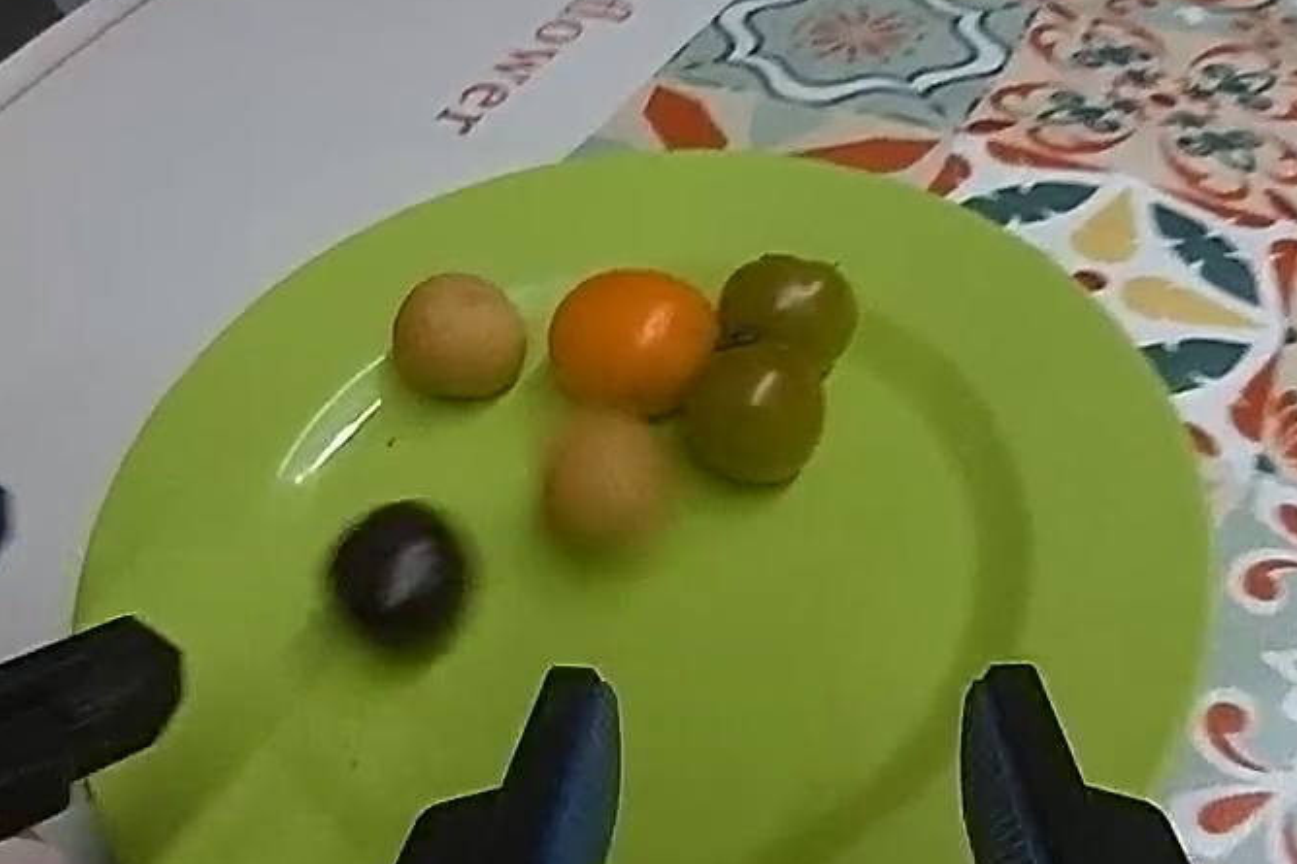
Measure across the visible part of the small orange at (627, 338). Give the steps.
True size ≈ 3.4 cm
Edge pixels: (549, 322), (709, 356)
Size in the image = √((709 - 549)² + (356 - 322)²) = 164 px
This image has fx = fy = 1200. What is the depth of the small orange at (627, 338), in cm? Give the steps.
Depth = focal length × true size / size in the image = 1200 × 3.4 / 164 = 24.9 cm
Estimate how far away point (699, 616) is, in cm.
21.8
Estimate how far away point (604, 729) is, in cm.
11.2
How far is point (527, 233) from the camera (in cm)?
28.0
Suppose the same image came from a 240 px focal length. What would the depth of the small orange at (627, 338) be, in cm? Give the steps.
Depth = focal length × true size / size in the image = 240 × 3.4 / 164 = 5.0 cm
